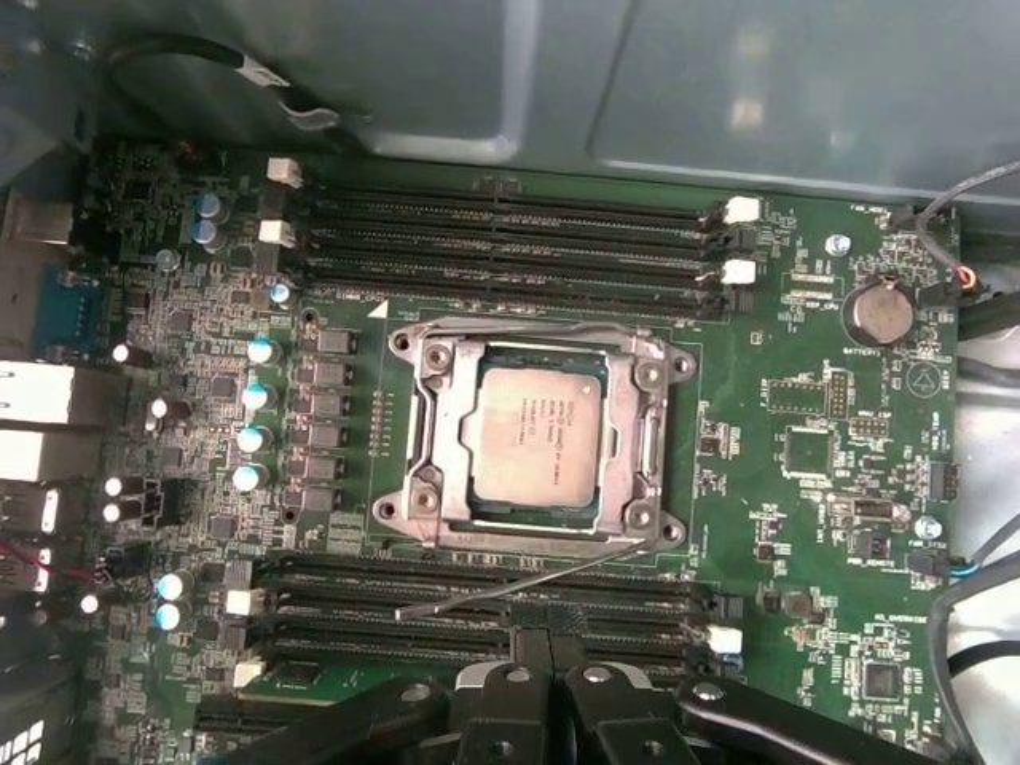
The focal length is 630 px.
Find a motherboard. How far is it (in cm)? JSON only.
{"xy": [423, 386], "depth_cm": 20.9}
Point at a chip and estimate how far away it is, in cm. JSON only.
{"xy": [536, 450], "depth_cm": 20.5}
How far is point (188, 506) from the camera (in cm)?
21.0
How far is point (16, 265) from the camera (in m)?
0.191
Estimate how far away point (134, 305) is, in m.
0.214
